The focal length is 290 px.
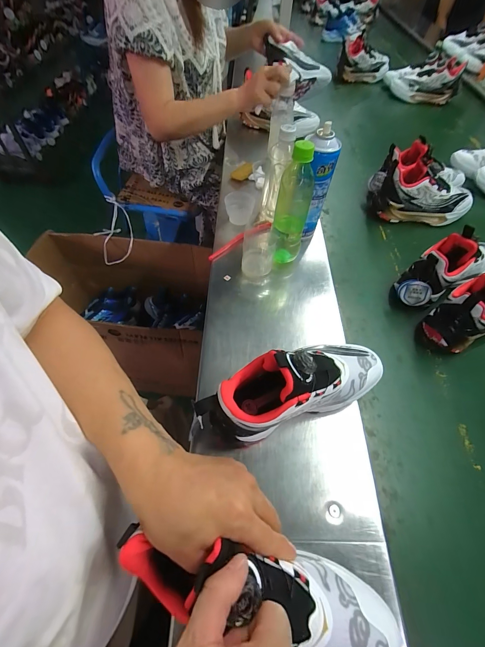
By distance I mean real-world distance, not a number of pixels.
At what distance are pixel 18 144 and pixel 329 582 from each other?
2.415 meters

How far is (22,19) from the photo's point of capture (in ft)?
5.664

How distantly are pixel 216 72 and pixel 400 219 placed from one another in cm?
66.3

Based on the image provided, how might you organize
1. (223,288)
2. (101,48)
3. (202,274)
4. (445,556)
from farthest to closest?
1. (101,48)
2. (202,274)
3. (223,288)
4. (445,556)

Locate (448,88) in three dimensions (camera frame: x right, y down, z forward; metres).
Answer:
(0.787, -0.901, 1.104)

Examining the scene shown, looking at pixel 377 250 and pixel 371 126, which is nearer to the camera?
pixel 377 250

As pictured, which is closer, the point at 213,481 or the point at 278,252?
the point at 213,481

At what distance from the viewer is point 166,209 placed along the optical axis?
92.6 cm

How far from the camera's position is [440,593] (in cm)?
33.5

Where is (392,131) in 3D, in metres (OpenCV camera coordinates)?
(0.535, -0.684, 1.029)

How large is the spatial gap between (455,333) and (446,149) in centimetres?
95.3

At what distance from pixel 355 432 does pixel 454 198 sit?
617 mm

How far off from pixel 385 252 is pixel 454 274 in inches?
6.61

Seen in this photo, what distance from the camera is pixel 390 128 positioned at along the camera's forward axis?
103.2 cm

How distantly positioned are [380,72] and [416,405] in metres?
1.424

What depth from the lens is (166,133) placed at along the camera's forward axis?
744 mm

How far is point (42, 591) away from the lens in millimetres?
219

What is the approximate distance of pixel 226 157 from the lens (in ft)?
2.969

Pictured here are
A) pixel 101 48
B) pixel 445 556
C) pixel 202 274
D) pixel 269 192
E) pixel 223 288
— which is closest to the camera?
pixel 445 556

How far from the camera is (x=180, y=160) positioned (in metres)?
0.861

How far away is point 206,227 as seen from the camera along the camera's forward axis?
3.421 ft

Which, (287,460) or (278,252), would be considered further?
(278,252)

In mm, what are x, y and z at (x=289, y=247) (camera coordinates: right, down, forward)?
(89, -144, 547)
